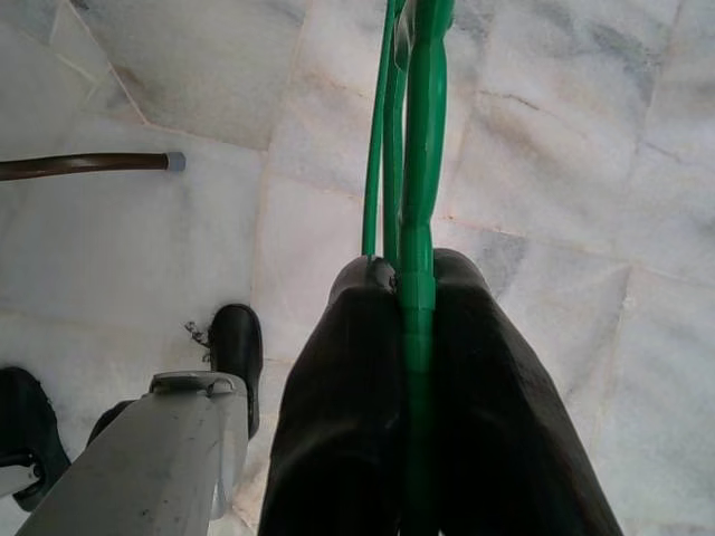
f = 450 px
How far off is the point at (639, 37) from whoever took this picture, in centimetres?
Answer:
Roughly 71.5 cm from the viewpoint.
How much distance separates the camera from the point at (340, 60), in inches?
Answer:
About 25.6 in from the camera.
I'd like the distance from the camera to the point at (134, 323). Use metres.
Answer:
Approximately 0.620 m.
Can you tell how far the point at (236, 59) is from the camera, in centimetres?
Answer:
Estimated at 63.2 cm.
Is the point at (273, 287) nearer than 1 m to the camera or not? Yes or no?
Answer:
Yes
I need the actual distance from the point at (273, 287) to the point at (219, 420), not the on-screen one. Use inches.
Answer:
About 13.0 in.
